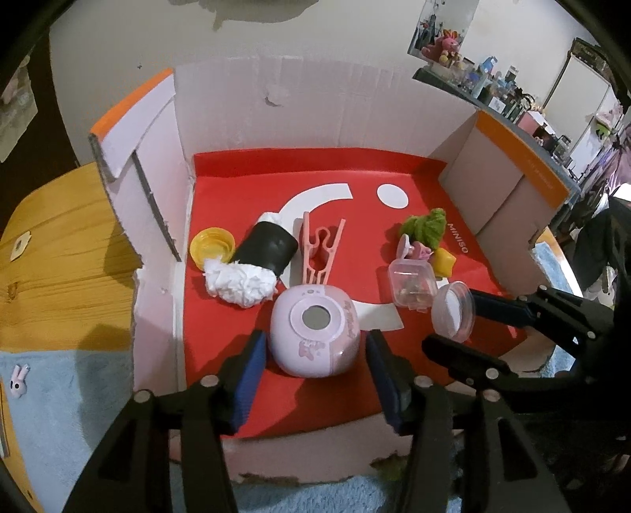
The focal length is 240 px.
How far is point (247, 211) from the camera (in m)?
0.174
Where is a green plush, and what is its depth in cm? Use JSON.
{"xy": [426, 227], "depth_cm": 16.5}
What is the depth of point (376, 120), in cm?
17.7
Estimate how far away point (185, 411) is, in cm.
5.7
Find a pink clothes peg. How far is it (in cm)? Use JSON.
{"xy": [320, 248], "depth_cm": 15.6}
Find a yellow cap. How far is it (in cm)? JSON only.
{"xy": [211, 244], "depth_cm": 14.5}
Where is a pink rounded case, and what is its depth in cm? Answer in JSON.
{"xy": [316, 330], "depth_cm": 10.5}
